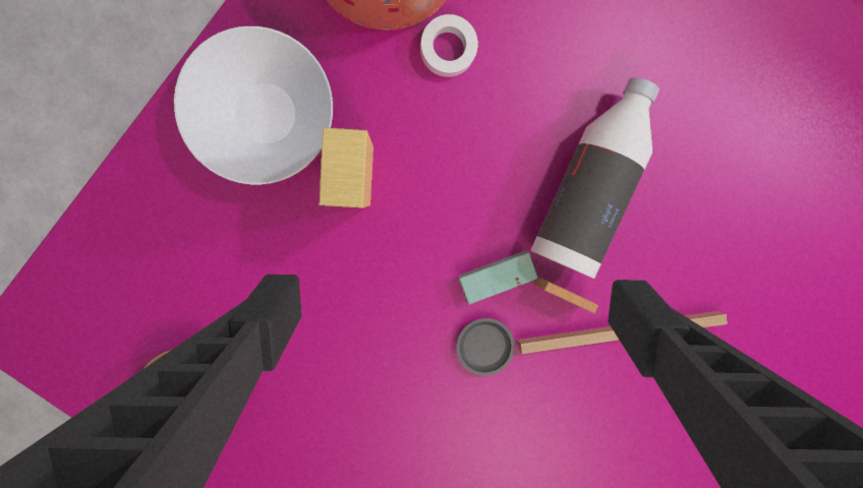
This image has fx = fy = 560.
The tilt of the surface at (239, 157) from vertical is 43 degrees.
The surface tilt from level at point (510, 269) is 0 degrees.
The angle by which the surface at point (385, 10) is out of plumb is 1 degree.
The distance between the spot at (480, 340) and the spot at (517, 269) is 8 cm.
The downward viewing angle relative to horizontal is 84 degrees.
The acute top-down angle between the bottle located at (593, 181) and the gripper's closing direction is 67 degrees.
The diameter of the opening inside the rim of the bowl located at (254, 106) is 13 cm.
